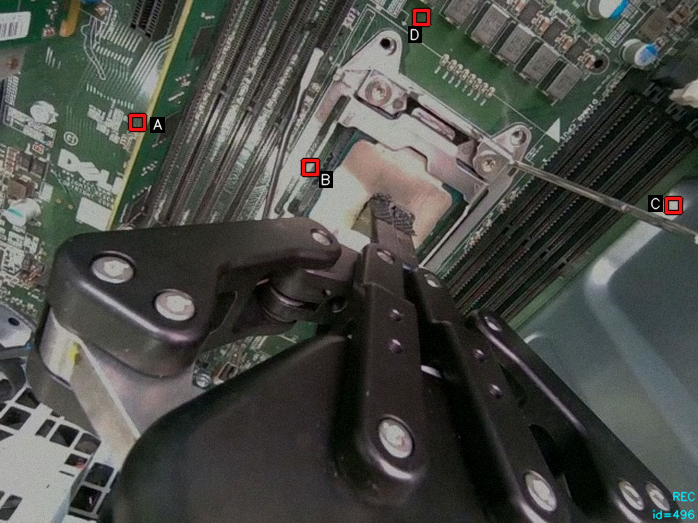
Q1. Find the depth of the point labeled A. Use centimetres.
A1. 15.5

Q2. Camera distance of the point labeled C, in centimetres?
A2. 16.2

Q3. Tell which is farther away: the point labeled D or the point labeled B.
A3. point labeled B

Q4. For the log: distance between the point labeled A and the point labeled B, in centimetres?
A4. 6.4

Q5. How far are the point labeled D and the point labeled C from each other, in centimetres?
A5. 11.8

